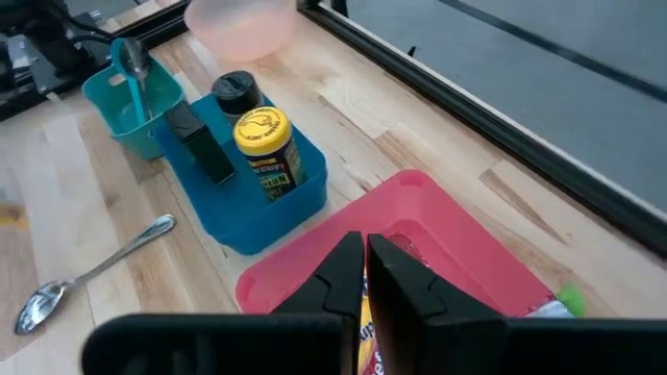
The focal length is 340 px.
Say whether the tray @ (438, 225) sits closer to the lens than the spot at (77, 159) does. yes
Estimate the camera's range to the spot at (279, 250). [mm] 272
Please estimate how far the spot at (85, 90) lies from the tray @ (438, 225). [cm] 48.3
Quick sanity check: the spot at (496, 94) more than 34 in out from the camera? yes
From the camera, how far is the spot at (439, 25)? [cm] 200.2
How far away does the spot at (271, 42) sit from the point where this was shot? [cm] 51.4
